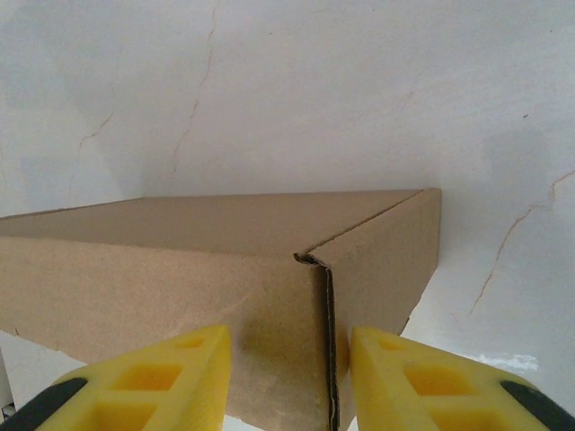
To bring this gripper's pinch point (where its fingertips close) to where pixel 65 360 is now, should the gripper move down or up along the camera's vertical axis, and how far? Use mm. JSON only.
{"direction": "down", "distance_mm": 179}

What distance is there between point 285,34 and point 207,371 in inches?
9.56

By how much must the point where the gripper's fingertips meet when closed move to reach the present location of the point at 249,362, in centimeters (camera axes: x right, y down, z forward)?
(-1.1, 0.7, 0.4)

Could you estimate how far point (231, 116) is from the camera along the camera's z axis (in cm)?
28.8

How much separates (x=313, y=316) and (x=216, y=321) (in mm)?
32

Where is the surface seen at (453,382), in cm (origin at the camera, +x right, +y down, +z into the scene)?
(3.3, 3.2, 6.8)

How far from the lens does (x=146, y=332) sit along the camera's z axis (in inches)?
4.80

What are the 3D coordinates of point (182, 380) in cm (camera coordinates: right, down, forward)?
(-1.9, 3.0, 6.4)

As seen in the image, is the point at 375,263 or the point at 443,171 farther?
the point at 443,171

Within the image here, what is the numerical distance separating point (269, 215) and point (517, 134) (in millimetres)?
143

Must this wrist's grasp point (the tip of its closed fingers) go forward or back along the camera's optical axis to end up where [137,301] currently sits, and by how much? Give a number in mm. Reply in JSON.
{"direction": "forward", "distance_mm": 26}

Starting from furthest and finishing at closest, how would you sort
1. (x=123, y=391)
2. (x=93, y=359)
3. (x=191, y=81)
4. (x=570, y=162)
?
1. (x=191, y=81)
2. (x=570, y=162)
3. (x=93, y=359)
4. (x=123, y=391)

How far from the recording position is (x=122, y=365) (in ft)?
0.227

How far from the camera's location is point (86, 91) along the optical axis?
0.385 meters

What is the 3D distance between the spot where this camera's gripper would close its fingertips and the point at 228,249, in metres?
0.030

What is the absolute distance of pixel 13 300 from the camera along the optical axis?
17.9cm

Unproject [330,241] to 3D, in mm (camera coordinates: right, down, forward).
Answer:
(13, 7, 101)

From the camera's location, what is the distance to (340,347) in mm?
90

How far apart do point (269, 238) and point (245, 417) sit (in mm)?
53

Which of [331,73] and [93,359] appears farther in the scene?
[331,73]

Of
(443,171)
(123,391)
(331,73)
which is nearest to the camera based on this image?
(123,391)

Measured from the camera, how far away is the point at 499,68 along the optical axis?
0.189 meters

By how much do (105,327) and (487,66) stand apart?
0.226 metres

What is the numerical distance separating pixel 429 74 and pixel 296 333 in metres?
0.184

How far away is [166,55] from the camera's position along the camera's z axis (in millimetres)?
315

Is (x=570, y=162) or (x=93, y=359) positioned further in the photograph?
(x=570, y=162)

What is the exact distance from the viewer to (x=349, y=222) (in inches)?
5.02
